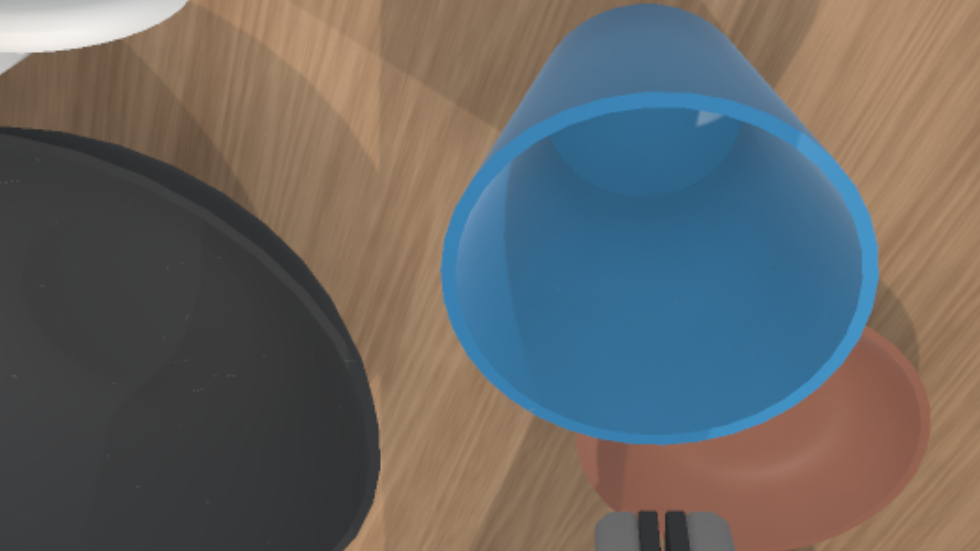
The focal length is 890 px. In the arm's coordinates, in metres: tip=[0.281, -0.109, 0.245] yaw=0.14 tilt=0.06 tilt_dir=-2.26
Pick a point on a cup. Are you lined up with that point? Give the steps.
Cup: at (656, 240)
Spot straight below the gripper: (635, 72)
Offset right in the image ≈ 0.006 m
Offset up in the image ≈ -0.041 m
Image right, in the arm's axes = (cos(yaw), sin(yaw)) = (cos(0.14), sin(0.14)) = (0.990, 0.140)
Image up, in the arm's axes = (-sin(yaw), cos(yaw)) = (-0.140, 0.990)
Move = offset right * image right + offset up * image up = 0.006 * (0.990, 0.140) + (-0.041) * (-0.140, 0.990) = (0.012, -0.040) m
Goal = tip + move = (0.281, -0.109) + (0.012, -0.040) = (0.293, -0.149) m
Length of the move = sqrt(0.012^2 + (-0.040)^2) = 0.042 m
Lined up (within 0.02 m)? 0.042 >= 0.02, so no
